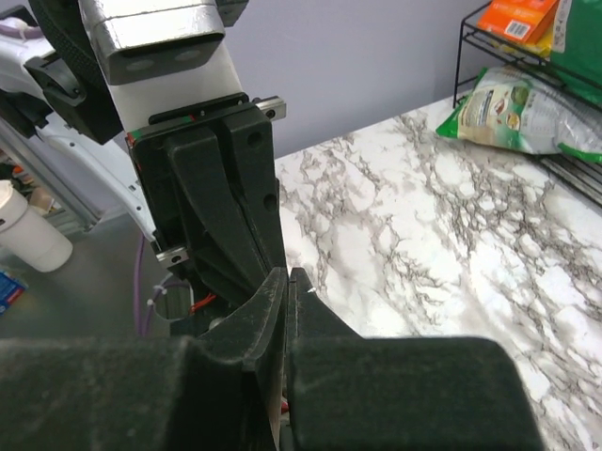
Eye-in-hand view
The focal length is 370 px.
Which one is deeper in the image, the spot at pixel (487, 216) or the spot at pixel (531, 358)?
The spot at pixel (487, 216).
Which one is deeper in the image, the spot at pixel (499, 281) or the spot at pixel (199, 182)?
The spot at pixel (499, 281).
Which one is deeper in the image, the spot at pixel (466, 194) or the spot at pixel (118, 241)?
The spot at pixel (118, 241).
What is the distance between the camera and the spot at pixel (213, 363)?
About 0.044 meters.
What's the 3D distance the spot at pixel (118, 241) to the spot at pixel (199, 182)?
About 0.638 meters.
